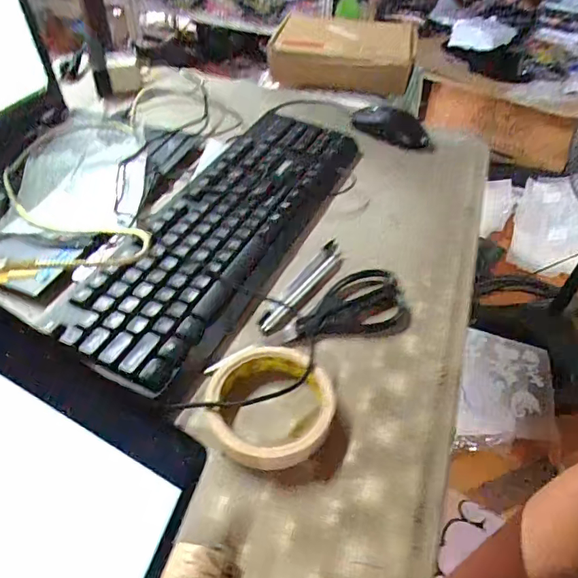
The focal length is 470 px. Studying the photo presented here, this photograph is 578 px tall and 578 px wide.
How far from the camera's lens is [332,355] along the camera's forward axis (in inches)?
15.54

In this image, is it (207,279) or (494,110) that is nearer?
(207,279)

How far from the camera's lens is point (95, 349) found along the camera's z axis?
369 mm

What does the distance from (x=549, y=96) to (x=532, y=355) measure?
122.0 centimetres

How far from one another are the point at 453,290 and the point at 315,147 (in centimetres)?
25.4

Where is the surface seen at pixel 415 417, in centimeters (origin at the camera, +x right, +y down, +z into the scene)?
(9.6, 9.7, 35.9)

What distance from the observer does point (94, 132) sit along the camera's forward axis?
62.7cm

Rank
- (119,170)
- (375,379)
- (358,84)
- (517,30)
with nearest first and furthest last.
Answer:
(375,379) < (119,170) < (358,84) < (517,30)

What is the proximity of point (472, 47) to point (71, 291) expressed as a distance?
2149 mm

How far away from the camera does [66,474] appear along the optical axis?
24.8 centimetres

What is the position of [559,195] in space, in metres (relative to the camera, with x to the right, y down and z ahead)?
(1.121, -0.388, 1.962)

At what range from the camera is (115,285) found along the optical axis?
41.5cm

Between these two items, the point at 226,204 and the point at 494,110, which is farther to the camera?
the point at 494,110

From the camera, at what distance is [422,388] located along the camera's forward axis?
37.8cm

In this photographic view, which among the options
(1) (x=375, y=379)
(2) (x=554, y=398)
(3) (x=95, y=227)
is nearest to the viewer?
(1) (x=375, y=379)

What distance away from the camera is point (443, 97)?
1890 millimetres

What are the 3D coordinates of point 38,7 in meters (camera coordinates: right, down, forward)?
(-0.411, -0.461, 0.776)

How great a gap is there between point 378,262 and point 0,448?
356mm

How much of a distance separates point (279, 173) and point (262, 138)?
8.0 centimetres

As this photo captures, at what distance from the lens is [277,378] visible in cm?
38.6

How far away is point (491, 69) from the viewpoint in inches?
87.64

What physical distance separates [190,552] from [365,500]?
120 mm

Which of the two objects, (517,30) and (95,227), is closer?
(95,227)
